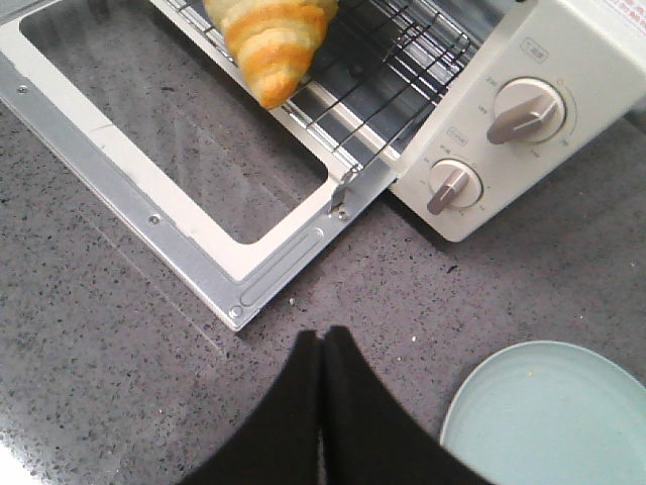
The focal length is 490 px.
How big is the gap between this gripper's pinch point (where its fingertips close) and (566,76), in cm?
20.1

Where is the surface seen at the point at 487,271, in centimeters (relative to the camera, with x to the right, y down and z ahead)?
(12.9, 3.2, 39.9)

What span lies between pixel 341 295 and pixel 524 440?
158mm

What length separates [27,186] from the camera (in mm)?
320

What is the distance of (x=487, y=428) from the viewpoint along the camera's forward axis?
1.103ft

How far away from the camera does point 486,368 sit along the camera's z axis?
339mm

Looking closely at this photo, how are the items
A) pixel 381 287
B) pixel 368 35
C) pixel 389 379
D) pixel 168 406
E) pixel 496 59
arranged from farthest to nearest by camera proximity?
pixel 368 35 → pixel 381 287 → pixel 389 379 → pixel 168 406 → pixel 496 59

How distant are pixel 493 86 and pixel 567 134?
0.046 m

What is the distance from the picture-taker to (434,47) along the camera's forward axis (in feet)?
1.392

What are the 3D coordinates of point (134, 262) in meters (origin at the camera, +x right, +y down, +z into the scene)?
(-0.124, 0.019, 0.320)

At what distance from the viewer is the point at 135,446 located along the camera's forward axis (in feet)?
0.908

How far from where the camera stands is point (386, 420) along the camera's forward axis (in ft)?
0.249

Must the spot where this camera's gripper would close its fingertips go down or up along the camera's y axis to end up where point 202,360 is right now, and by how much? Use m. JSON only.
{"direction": "down", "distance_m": 0.047}

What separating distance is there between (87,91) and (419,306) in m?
0.288

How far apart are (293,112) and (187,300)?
147mm

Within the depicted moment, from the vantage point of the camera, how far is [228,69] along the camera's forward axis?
1.165 feet

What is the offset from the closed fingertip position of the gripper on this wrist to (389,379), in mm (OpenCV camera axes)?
(42, 68, 218)

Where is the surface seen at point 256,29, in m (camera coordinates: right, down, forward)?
(-0.041, -0.118, 0.290)

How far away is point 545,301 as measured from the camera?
1.319 feet

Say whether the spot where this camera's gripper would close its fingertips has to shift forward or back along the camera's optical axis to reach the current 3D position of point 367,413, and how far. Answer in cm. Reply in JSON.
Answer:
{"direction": "back", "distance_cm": 3.9}

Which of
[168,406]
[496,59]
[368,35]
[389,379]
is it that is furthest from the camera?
[368,35]

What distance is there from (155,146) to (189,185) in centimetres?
3.9

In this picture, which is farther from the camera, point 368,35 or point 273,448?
point 368,35

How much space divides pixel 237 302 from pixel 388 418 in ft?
0.743

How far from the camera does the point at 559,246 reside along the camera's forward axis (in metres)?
0.434

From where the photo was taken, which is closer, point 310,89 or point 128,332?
point 128,332

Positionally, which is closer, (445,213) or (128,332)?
(128,332)
